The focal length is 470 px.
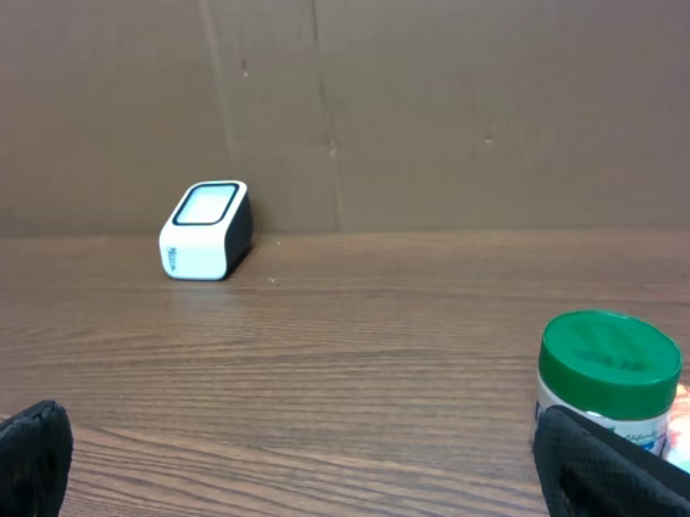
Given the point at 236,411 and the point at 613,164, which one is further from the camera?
the point at 613,164

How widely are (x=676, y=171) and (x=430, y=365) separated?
1.287 ft

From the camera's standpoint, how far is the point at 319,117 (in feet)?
1.96

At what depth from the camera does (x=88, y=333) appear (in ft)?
1.57

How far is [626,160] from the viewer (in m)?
0.55

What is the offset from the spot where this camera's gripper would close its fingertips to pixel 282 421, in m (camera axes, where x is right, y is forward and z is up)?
(-0.040, 0.251, -0.087)

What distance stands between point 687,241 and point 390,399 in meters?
0.41

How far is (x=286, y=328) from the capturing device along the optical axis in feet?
1.50

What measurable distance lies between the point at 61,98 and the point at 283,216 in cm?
38.1

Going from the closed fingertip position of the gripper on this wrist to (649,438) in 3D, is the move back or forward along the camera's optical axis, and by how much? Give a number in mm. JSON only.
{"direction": "forward", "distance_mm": 157}

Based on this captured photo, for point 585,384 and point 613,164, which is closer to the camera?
point 585,384

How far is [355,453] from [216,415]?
11.5 cm

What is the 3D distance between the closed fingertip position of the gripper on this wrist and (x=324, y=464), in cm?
23.7

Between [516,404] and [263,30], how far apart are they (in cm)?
49.6

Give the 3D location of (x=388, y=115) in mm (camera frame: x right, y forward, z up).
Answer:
(53, 581, 177)

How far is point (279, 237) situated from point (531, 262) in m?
0.33

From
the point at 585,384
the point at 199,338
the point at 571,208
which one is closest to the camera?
the point at 585,384

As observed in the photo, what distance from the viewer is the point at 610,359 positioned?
25.4cm

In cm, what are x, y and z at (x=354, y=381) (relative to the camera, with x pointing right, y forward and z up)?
(0.7, 38.0, -10.0)

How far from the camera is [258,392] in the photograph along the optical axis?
1.236 ft

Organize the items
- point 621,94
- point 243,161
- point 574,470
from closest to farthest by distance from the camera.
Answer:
1. point 574,470
2. point 621,94
3. point 243,161

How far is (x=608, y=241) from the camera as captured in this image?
21.93 inches

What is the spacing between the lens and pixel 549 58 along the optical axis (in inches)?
20.54

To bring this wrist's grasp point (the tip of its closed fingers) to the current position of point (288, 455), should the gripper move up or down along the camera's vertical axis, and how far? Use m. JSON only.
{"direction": "down", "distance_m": 0.101}

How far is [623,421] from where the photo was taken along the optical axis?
9.67 inches

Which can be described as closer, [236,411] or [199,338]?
[236,411]

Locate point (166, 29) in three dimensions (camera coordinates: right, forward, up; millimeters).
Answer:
(-232, 586, 298)
